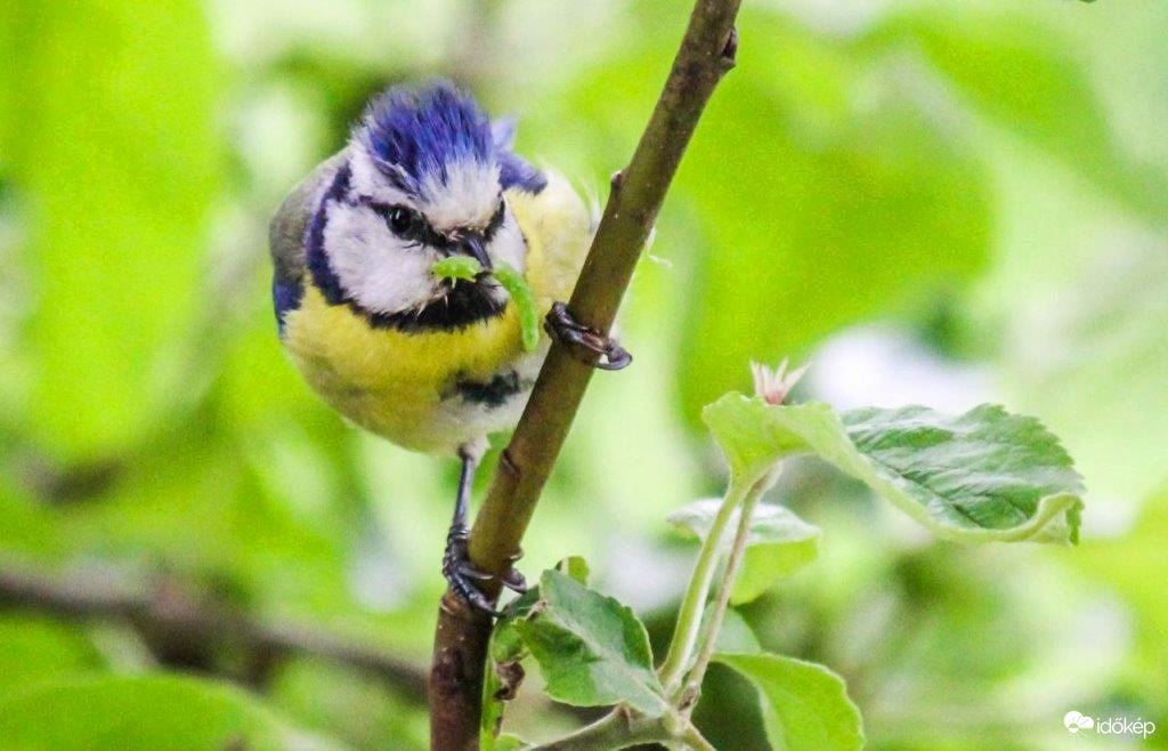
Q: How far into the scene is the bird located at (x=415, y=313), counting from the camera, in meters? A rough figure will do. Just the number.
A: 0.34
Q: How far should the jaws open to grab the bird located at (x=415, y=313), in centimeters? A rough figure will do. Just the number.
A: 5
